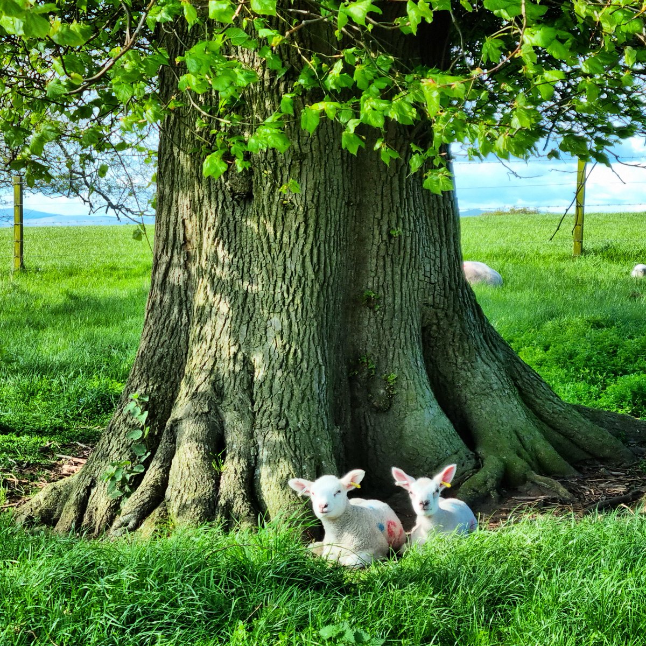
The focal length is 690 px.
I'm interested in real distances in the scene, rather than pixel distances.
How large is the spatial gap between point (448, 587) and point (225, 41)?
12.3 feet

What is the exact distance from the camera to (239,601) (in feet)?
10.4

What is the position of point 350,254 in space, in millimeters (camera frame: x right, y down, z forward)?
(206, -510, 5094)

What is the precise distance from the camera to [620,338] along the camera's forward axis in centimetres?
875

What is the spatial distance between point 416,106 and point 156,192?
2.08m

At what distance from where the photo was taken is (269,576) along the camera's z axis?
3270mm

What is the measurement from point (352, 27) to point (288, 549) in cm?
288

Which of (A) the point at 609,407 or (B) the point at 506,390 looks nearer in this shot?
(B) the point at 506,390

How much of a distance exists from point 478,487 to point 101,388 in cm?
424

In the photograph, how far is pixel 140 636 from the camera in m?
2.91

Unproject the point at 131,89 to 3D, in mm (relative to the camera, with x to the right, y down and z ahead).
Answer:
(-1079, -1315, 3865)

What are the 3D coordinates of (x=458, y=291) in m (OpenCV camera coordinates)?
(1.10, -0.26, 5.57)

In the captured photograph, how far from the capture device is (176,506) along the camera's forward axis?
438 centimetres

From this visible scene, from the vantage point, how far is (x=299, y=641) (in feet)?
9.49

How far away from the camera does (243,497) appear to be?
438 cm

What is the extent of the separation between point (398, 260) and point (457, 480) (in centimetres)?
169

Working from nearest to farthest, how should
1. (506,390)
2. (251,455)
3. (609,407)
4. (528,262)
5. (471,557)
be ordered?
(471,557) < (251,455) < (506,390) < (609,407) < (528,262)

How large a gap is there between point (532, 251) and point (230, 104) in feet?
43.3

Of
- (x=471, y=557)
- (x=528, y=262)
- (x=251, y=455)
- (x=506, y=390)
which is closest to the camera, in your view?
(x=471, y=557)

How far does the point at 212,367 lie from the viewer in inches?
186

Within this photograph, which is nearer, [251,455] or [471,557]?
[471,557]

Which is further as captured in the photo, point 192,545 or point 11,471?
point 11,471

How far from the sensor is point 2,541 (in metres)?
3.82
